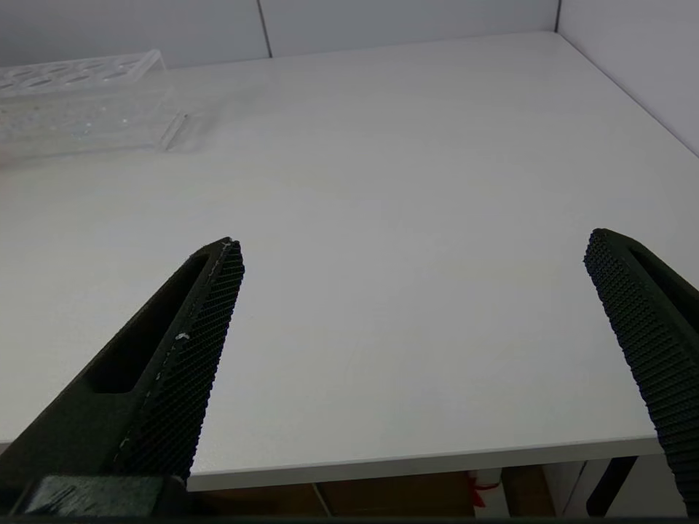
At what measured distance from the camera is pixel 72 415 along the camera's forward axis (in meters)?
0.074

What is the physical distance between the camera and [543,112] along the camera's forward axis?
507 millimetres

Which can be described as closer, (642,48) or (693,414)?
(693,414)

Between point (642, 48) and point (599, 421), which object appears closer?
point (599, 421)

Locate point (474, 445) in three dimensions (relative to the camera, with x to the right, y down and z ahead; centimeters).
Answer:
(6.5, 9.5, 24.1)

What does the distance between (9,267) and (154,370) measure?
39.5 cm

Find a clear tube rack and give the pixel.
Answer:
(68,102)

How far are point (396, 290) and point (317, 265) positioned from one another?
0.216 ft

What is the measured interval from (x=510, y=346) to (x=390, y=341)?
0.074 meters

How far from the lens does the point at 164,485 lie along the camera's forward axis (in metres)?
0.063

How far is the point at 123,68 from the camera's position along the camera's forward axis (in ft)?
1.731

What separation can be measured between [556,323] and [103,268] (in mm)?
338

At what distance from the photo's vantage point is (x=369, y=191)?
0.427 m

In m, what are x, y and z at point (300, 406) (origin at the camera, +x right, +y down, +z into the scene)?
(-0.028, 0.083, 0.273)

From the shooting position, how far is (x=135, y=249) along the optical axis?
0.396m

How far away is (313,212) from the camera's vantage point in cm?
41.2

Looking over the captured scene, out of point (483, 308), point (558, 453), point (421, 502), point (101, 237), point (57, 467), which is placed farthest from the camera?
point (421, 502)

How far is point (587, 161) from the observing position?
1.400ft
